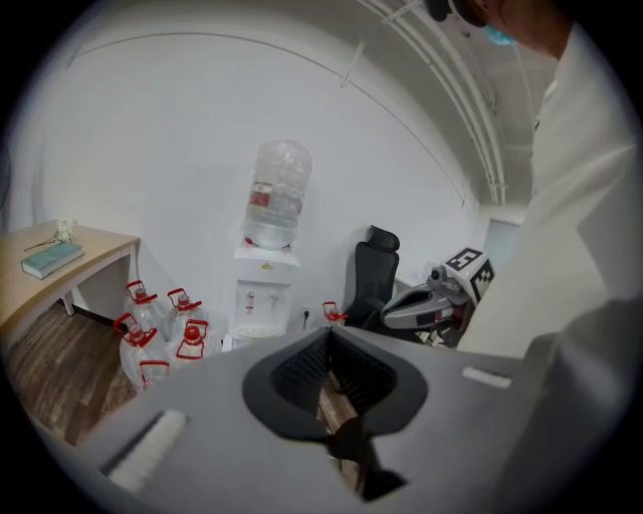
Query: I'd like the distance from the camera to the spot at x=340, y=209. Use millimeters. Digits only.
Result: 1025
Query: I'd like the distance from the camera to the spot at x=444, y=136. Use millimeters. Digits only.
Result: 1432
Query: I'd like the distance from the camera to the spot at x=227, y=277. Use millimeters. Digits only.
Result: 808
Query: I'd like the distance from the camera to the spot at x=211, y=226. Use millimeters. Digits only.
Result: 705
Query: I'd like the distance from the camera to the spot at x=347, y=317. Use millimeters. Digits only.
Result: 1045
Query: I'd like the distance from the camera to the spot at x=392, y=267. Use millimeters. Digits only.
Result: 1259
